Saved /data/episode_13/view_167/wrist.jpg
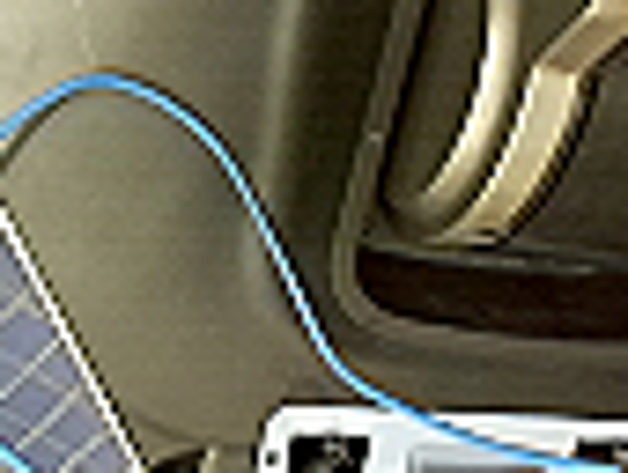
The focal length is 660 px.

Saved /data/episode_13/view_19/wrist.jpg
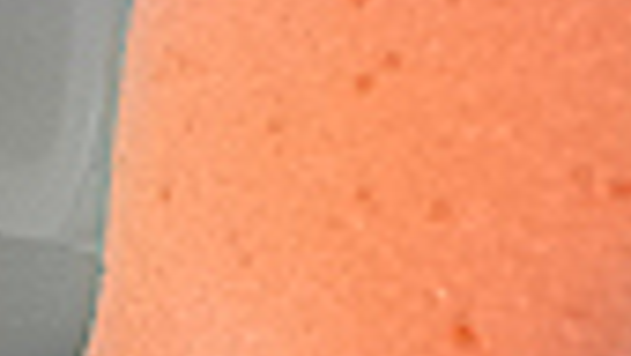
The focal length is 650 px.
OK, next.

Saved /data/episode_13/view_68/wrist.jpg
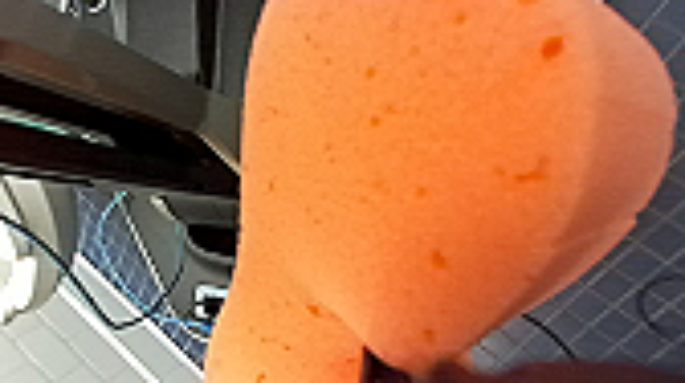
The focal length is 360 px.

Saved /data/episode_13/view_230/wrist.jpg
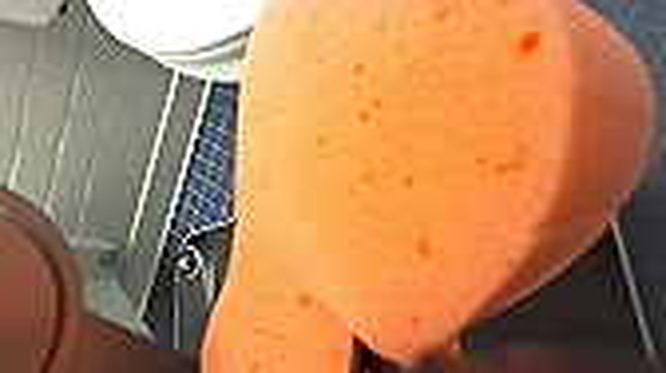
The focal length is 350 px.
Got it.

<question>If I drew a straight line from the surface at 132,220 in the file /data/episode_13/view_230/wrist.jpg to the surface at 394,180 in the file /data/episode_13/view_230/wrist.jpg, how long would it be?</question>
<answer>1163 mm</answer>
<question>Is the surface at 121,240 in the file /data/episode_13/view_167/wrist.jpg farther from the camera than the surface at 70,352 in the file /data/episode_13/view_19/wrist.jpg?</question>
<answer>no</answer>
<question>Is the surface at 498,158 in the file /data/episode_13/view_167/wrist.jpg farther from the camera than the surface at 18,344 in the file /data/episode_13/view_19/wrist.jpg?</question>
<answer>no</answer>
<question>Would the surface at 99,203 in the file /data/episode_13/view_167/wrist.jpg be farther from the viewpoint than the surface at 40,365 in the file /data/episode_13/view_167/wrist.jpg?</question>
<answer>no</answer>
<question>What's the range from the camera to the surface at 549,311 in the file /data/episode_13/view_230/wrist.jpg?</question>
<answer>326 mm</answer>
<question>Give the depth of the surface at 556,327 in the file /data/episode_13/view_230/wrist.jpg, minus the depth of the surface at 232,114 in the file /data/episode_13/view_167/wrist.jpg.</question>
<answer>55 mm</answer>
